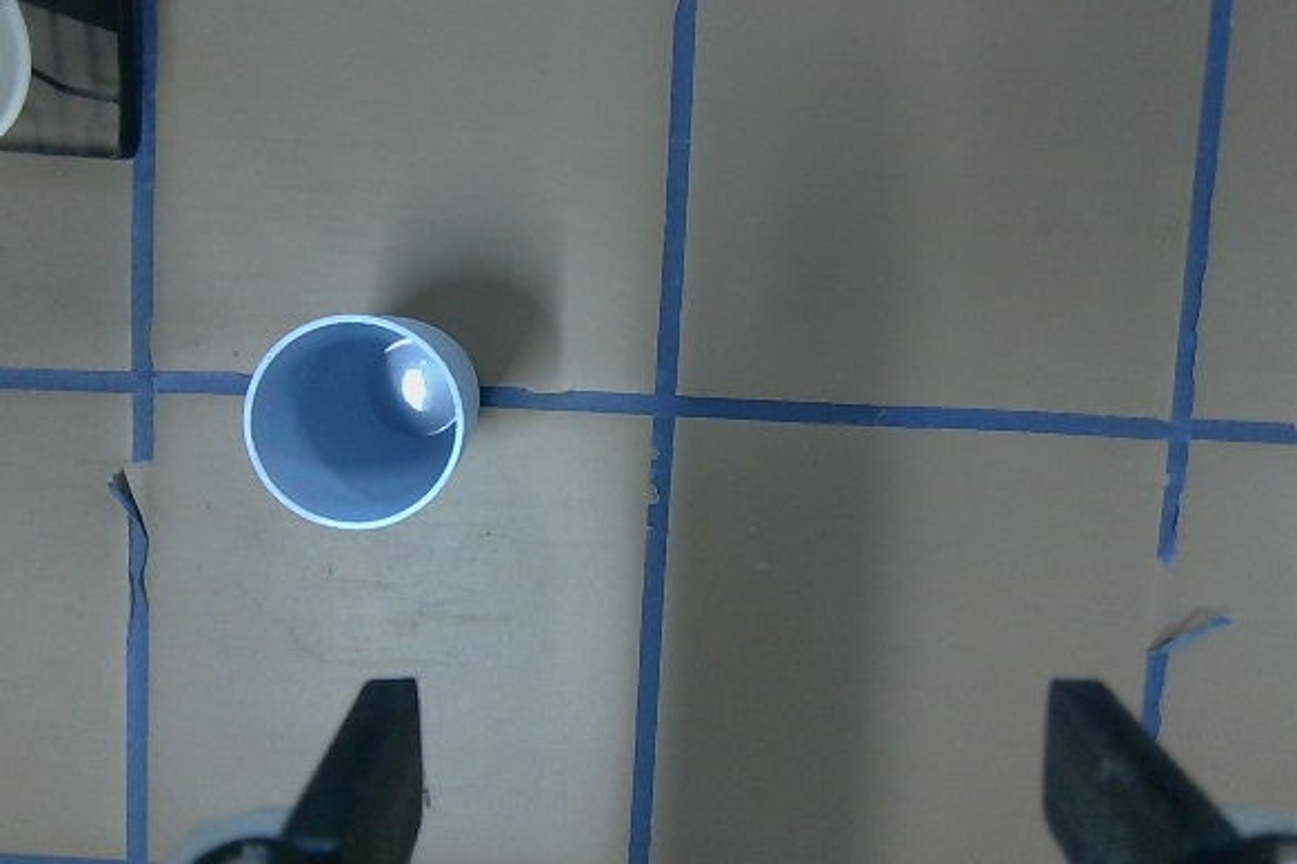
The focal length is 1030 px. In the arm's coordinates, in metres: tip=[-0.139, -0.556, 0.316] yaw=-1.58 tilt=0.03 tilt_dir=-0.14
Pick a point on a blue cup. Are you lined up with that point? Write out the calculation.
Blue cup: at (360, 403)
Spot straight below the gripper: (670, 408)
Error right in the picture ≈ -0.143 m
Error up in the picture ≈ 0.004 m
Picture right, in the arm's axes = (cos(yaw), sin(yaw)) = (cos(-1.58), sin(-1.58)) = (-0.009, -1.000)
Picture up, in the arm's axes = (-sin(yaw), cos(yaw)) = (1.000, -0.009)
Move = error right * picture right + error up * picture up = -0.143 * (-0.009, -1.000) + 0.004 * (1.000, -0.009) = (0.005, 0.143) m
Target = tip + move = (-0.139, -0.556) + (0.005, 0.143) = (-0.134, -0.413) m
Length of the move = sqrt(0.005^2 + 0.143^2) = 0.143 m
Lined up (within 0.02 m)? 0.143 >= 0.02, so no
